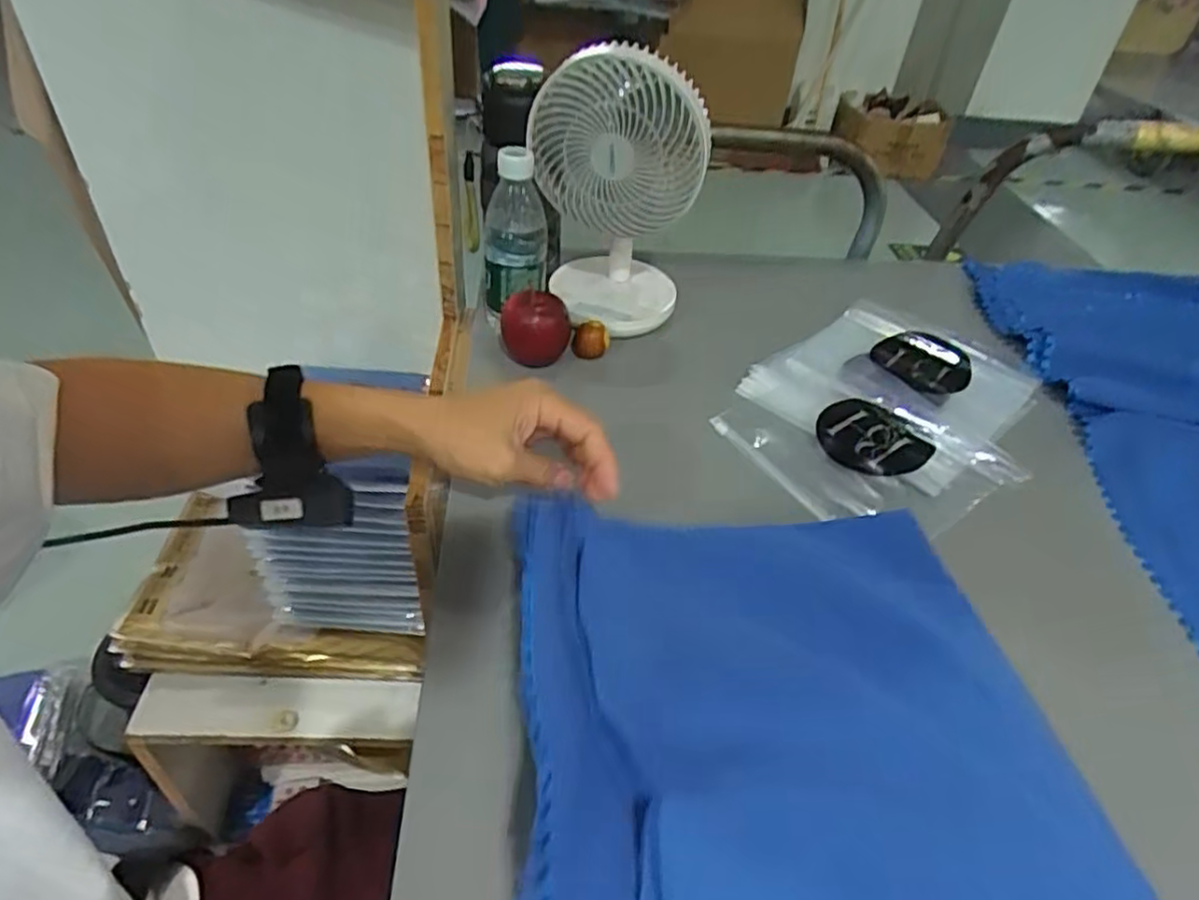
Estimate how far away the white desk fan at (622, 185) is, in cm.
66.5
